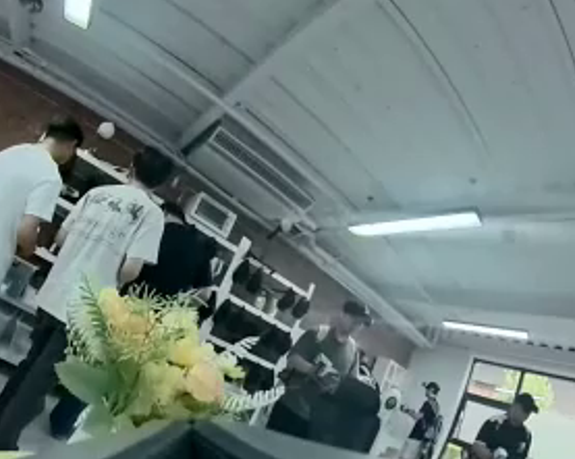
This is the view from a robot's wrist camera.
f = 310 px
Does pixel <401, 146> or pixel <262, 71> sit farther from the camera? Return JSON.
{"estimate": "pixel <401, 146>"}

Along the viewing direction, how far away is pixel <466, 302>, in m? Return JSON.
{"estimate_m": 4.23}

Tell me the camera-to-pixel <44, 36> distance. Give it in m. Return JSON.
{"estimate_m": 2.26}

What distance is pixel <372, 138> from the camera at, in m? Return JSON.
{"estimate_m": 2.57}

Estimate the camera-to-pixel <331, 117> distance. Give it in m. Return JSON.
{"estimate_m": 2.52}

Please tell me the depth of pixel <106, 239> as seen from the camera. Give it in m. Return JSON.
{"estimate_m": 1.16}

